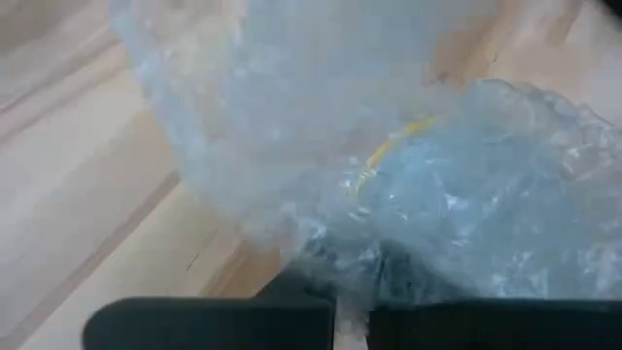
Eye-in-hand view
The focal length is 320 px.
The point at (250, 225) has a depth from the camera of 19.2 cm.
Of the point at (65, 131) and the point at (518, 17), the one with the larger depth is the point at (518, 17).
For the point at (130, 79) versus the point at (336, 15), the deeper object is the point at (336, 15).
